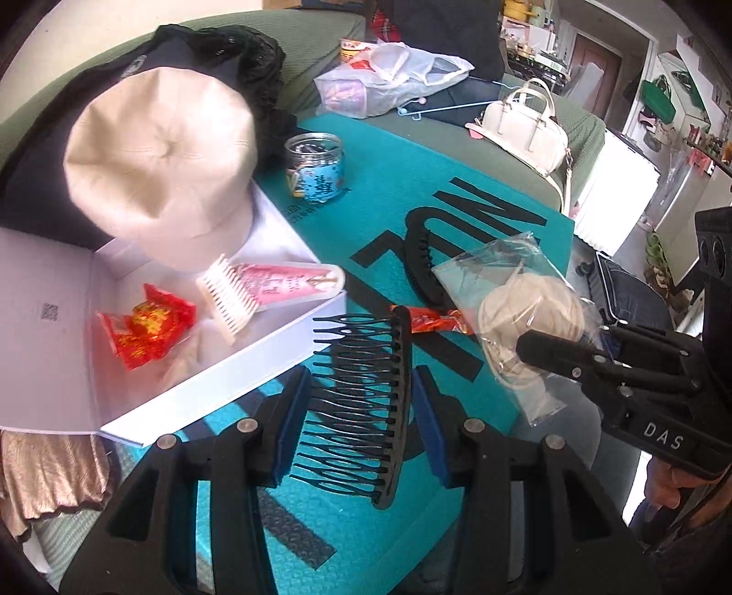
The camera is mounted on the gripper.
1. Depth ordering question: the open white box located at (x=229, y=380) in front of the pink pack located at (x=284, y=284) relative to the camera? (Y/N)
Y
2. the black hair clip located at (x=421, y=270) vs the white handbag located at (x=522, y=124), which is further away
The more distant is the white handbag.
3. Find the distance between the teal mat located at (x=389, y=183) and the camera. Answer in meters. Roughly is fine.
Maybe 0.41 m.
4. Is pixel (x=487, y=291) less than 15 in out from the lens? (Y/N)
Y
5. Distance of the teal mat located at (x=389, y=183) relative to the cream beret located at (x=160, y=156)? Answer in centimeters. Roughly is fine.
Just about 32 cm.
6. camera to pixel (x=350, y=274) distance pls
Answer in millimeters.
It's about 293 mm away.
